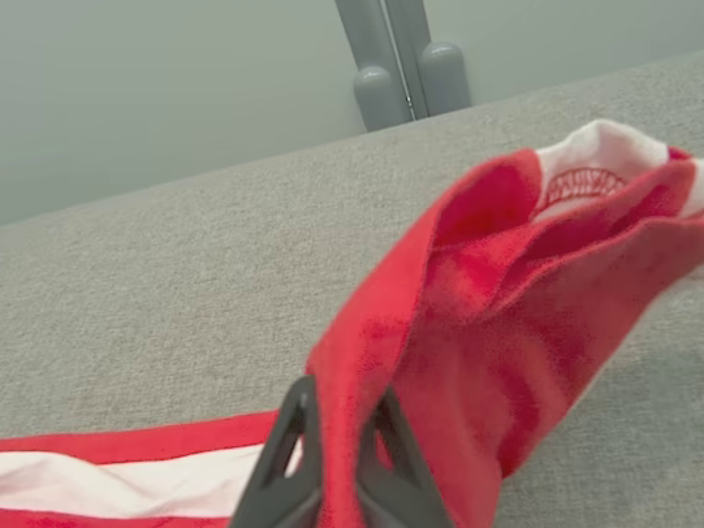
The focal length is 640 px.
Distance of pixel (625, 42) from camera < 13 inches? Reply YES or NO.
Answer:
NO
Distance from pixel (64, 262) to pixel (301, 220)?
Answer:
5.2 inches
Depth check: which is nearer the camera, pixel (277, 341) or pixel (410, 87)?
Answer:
pixel (277, 341)
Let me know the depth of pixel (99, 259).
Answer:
12.4 inches
